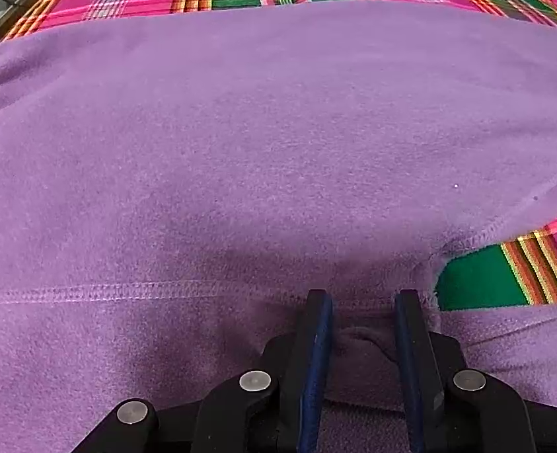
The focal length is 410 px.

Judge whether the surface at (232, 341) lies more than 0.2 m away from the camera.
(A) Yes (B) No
B
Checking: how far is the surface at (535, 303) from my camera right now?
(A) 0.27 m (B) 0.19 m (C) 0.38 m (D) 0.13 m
D
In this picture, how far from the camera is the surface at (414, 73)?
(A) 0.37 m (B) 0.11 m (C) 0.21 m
C
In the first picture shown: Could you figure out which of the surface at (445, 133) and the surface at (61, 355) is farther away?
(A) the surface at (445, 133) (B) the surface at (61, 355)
A
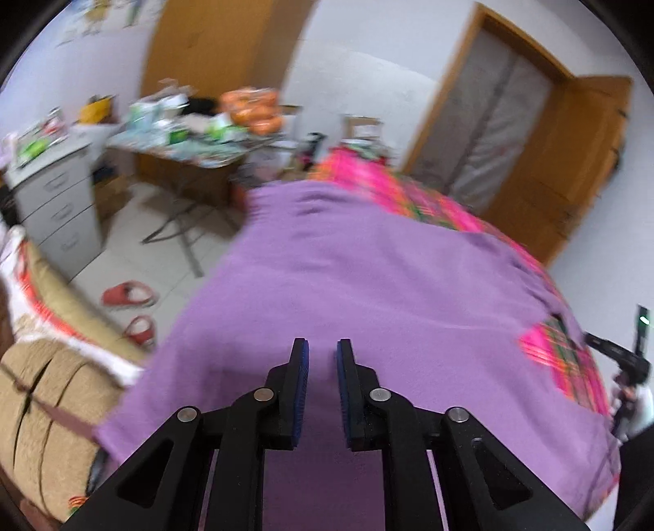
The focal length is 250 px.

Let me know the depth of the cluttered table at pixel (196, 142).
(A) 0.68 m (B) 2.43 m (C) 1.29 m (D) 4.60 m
A
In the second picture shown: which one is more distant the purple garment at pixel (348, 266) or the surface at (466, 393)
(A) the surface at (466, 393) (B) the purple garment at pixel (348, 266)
B
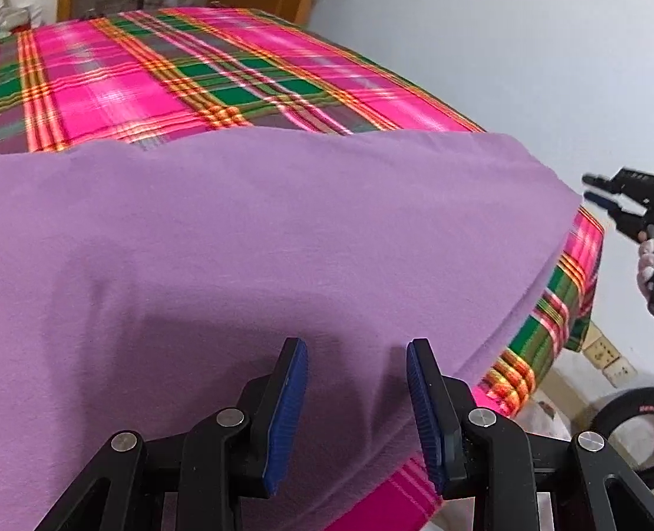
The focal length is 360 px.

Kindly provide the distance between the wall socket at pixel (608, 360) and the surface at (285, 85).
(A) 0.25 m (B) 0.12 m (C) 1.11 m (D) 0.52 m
C
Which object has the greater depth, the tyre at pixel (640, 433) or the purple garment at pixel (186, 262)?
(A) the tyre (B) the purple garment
A
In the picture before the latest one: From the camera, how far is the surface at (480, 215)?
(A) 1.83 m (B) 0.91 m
A
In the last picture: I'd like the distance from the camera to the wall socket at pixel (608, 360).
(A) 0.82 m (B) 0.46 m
A
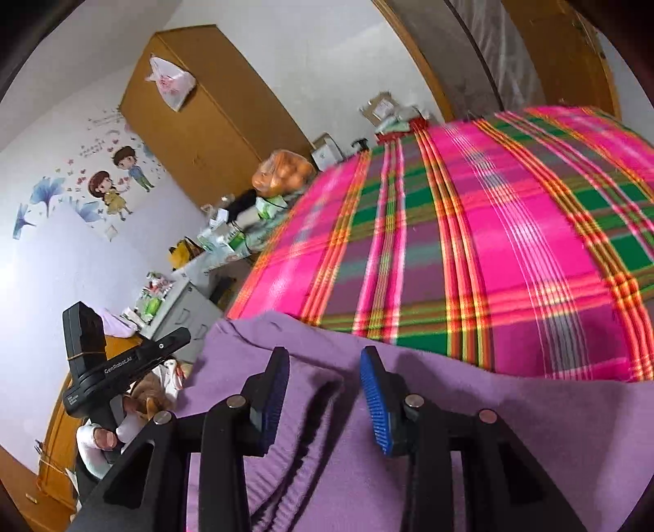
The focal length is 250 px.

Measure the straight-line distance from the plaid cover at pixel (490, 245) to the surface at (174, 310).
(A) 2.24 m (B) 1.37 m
B
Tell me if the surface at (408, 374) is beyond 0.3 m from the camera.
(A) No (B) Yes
A
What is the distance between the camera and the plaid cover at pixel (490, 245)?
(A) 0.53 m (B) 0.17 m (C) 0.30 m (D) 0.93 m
B
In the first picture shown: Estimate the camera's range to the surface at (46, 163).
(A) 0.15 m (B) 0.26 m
A
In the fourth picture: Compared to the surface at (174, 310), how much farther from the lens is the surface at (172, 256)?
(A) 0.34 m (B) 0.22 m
B
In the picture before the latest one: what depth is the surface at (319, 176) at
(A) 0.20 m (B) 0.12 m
A
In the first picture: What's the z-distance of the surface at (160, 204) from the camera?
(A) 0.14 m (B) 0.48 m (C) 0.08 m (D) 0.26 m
A
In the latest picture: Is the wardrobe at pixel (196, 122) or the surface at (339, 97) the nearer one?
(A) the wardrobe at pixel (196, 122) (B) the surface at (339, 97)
A
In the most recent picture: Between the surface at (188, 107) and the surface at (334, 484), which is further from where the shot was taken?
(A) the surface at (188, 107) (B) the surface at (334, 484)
A
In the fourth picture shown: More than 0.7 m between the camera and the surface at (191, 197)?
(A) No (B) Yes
B
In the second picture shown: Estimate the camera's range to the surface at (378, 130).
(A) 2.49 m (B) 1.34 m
B
